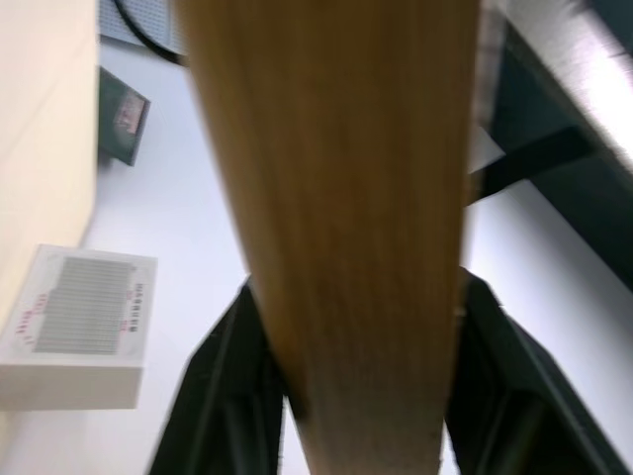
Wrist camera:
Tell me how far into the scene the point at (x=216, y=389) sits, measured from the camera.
5.7 centimeters

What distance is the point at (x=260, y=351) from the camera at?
6.2 centimeters

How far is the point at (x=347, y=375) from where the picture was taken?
6.3 centimeters

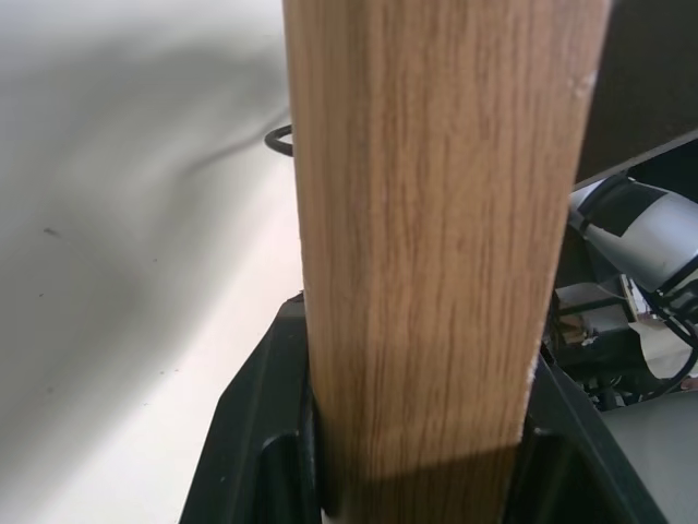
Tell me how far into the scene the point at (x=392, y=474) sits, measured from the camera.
6.3 centimeters

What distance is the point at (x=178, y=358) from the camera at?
21.9 centimeters

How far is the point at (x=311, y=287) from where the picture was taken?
6.2 centimeters

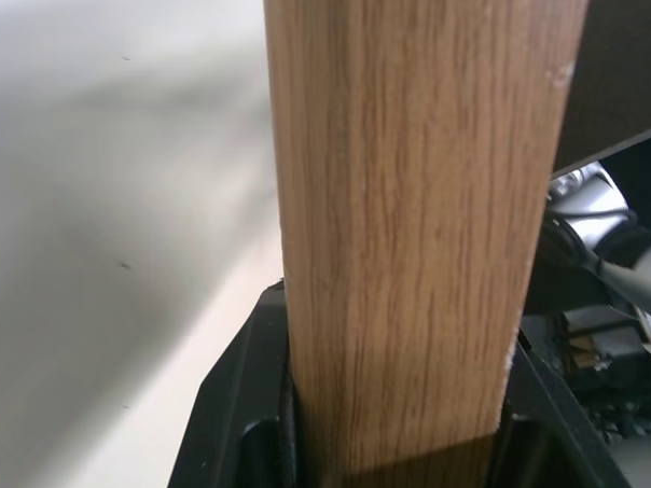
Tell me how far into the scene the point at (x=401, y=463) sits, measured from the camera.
6.0 centimeters

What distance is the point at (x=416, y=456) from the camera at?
6.0 centimeters

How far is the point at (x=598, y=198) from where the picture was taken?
34.1 centimeters

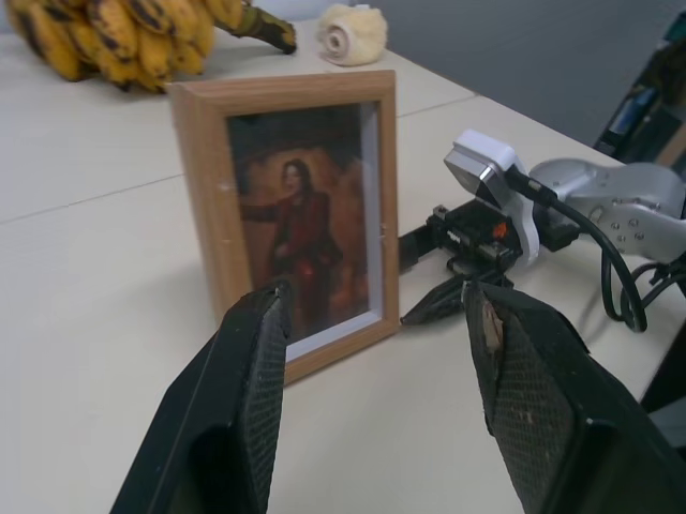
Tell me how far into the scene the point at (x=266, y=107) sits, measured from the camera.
19.6 centimeters

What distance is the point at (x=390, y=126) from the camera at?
24.1 centimeters

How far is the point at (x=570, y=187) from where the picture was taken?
31.7 centimeters

